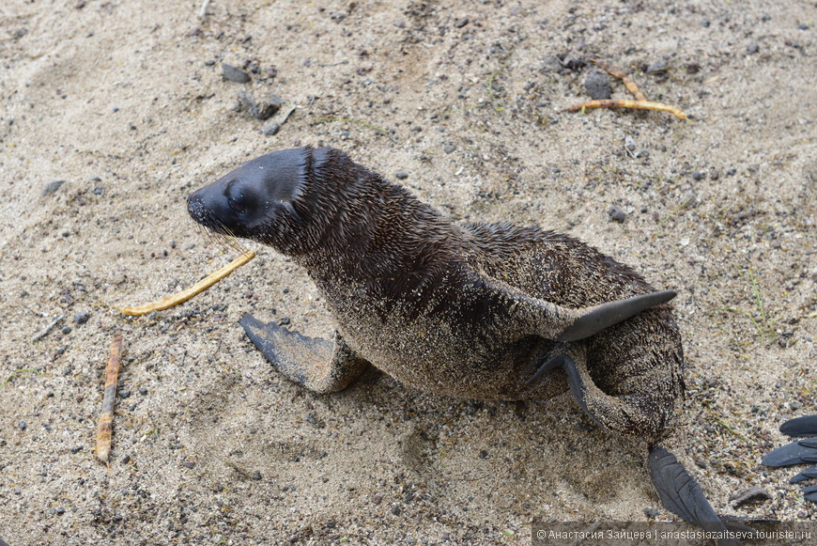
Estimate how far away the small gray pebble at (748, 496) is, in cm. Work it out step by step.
Opposite edges: (729, 501), (768, 491)
True size ≈ 20.6 cm
Size in the image = √((768 - 729)² + (501 - 491)²) = 40 px
Focal length ≈ 750 px
Distance from the camera = focal length × true size / size in the image = 750 × 20.6 / 40 = 386.3 cm
